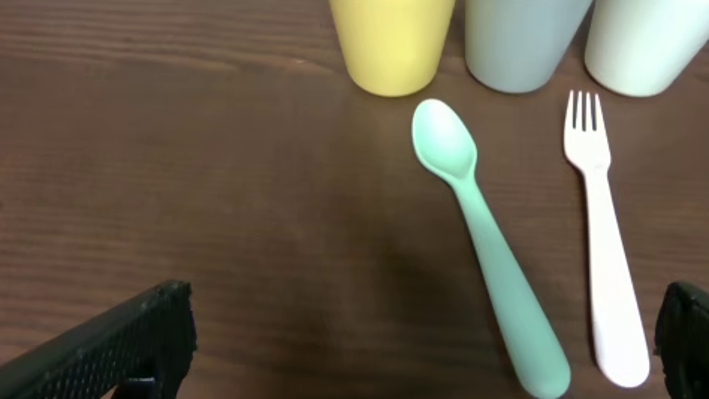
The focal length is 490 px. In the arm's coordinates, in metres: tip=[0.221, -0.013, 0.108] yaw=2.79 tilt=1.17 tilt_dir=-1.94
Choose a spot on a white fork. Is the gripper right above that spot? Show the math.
White fork: pixel (620, 345)
Where the gripper would land: below the image
Offset right in the image ≈ 0.092 m
Offset up in the image ≈ 0.029 m
Image right, in the arm's axes = (cos(yaw), sin(yaw)) = (cos(2.79), sin(2.79)) = (-0.939, 0.344)
Image up, in the arm's axes = (-sin(yaw), cos(yaw)) = (-0.344, -0.939)
Move = offset right * image right + offset up * image up = 0.092 * (-0.939, 0.344) + 0.029 * (-0.344, -0.939) = (-0.096, 0.004) m
New position = tip + move = (0.221, -0.013) + (-0.096, 0.004) = (0.125, -0.009) m
Distance to move = sqrt((-0.096)^2 + 0.004^2) = 0.096 m
Lined up (within 0.02 m)? 0.096 >= 0.02, so no
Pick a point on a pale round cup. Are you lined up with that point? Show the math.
Pale round cup: pixel (657, 39)
Where the gripper would land: below the image
Offset right in the image ≈ 0.134 m
Offset up in the image ≈ 0.178 m
Image right, in the arm's axes = (cos(yaw), sin(yaw)) = (cos(2.79), sin(2.79)) = (-0.939, 0.344)
Image up, in the arm's axes = (-sin(yaw), cos(yaw)) = (-0.344, -0.939)
Move = offset right * image right + offset up * image up = 0.134 * (-0.939, 0.344) + 0.178 * (-0.344, -0.939) = (-0.187, -0.121) m
New position = tip + move = (0.221, -0.013) + (-0.187, -0.121) = (0.034, -0.134) m
Distance to move = sqrt((-0.187)^2 + (-0.121)^2) = 0.223 m
Lined up (within 0.02 m)? 0.223 >= 0.02, so no
